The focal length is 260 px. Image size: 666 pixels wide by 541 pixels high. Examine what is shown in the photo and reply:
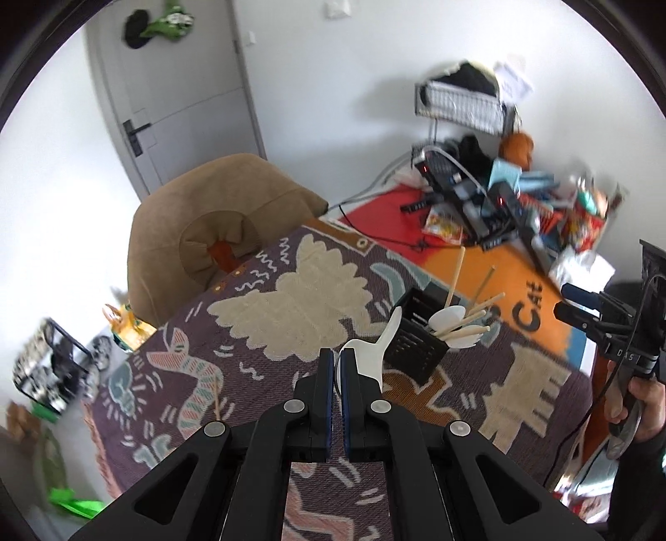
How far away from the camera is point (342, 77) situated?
753mm

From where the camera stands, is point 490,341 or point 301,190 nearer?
point 490,341

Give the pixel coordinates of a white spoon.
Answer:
(376, 350)

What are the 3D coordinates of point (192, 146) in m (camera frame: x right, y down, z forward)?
(-0.837, -0.840, 1.161)

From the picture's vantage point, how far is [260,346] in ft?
1.24

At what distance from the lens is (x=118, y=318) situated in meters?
1.04

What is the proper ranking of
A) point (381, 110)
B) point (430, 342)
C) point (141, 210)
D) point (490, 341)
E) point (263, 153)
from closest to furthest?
point (430, 342), point (490, 341), point (141, 210), point (381, 110), point (263, 153)

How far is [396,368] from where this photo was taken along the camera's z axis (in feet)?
1.11

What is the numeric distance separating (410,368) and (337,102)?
1049mm

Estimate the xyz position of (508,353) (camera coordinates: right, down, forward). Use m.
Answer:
(0.270, 0.100, 0.323)

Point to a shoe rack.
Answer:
(54,366)

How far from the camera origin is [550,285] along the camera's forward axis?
400 mm

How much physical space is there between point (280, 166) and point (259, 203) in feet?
3.71

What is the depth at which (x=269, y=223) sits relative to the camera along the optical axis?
0.59 meters

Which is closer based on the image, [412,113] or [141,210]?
[141,210]

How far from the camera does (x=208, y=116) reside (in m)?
1.11

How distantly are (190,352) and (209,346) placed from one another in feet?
0.14

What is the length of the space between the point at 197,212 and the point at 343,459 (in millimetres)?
588

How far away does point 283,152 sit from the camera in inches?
54.68

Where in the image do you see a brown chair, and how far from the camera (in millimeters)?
(220, 233), 589 millimeters
